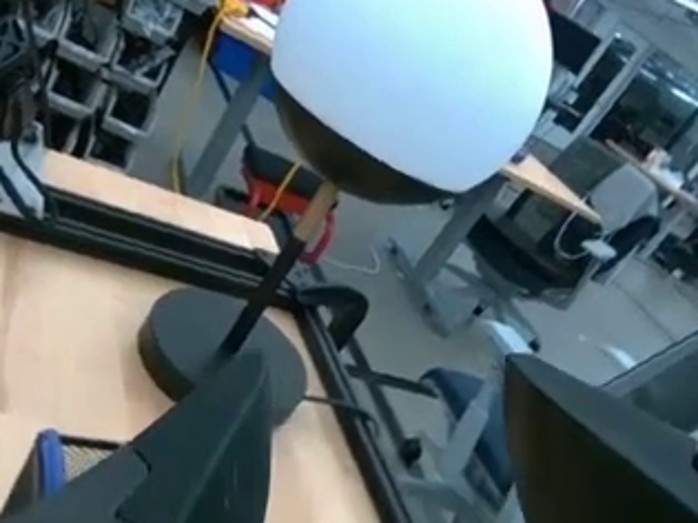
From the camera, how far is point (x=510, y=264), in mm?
3283mm

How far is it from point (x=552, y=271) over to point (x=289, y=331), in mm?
2664mm

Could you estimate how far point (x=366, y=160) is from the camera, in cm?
47cm

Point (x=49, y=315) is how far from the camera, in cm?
55cm

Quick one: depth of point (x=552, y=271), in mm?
3215mm

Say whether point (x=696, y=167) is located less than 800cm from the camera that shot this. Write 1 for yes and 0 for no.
1

